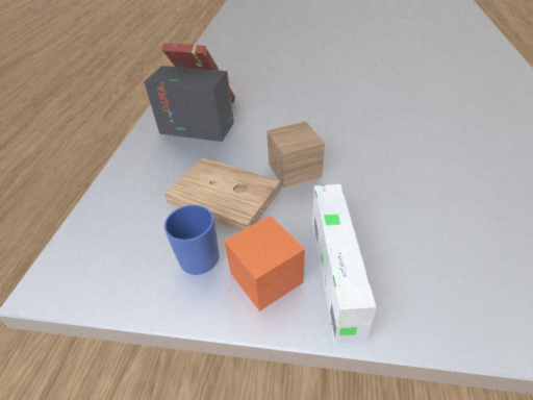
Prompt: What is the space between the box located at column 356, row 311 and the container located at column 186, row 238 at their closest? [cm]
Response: 10.4

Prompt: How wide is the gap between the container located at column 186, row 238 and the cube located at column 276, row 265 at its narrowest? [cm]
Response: 1.8

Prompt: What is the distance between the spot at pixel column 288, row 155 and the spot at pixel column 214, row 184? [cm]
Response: 9.9

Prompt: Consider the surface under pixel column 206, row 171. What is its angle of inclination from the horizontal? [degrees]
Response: 0

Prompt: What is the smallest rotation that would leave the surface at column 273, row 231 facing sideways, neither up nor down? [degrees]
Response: 90

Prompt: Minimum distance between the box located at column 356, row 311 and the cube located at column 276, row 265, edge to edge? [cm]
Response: 1.9

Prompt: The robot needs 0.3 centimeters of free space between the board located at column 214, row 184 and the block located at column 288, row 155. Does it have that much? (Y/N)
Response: Y

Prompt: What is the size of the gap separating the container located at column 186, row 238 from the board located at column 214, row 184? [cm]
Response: 3.0

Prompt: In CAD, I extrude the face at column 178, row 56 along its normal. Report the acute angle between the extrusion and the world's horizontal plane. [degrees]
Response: 35

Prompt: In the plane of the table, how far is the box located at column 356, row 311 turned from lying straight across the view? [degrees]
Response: 88

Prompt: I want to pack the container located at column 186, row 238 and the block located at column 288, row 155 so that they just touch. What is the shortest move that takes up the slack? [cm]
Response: 11.9

